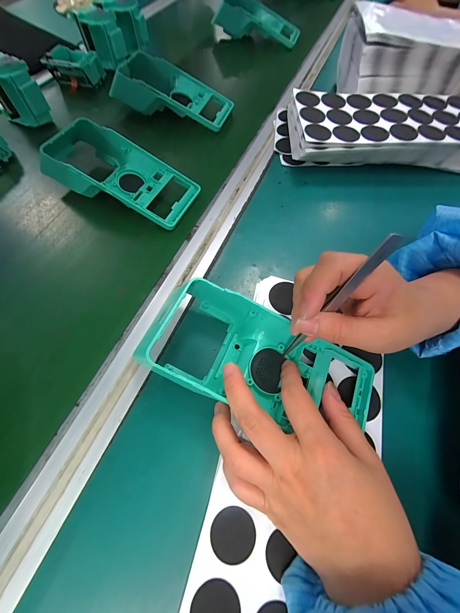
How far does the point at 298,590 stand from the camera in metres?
0.148

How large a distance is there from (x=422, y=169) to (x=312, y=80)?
31.4cm

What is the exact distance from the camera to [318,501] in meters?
0.140

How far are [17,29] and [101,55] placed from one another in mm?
288

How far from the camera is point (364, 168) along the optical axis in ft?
1.220

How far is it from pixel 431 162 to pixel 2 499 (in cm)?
59.3

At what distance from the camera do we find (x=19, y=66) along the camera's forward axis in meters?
0.340

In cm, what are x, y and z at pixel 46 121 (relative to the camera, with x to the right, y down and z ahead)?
(-28.2, -28.5, 39.2)

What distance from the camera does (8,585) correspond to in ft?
0.540

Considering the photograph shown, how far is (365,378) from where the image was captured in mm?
213

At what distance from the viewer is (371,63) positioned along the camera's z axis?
369mm

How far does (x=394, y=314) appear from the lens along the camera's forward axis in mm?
163

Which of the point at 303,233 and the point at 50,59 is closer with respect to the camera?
the point at 303,233

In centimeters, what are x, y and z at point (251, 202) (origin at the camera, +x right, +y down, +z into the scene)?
(2.7, -13.4, 32.8)

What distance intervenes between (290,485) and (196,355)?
0.125 metres

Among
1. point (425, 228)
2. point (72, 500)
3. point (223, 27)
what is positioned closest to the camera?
point (72, 500)

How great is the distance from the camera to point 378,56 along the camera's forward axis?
0.363 metres

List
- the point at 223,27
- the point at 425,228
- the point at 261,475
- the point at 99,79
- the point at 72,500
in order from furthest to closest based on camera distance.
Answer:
the point at 223,27, the point at 99,79, the point at 425,228, the point at 72,500, the point at 261,475

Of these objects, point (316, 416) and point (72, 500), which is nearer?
point (316, 416)

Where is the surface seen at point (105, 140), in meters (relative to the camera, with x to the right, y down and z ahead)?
(-0.164, -0.217, 0.334)

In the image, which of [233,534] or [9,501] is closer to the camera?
[233,534]

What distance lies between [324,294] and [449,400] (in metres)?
0.165

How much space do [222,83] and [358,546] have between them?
2.376ft
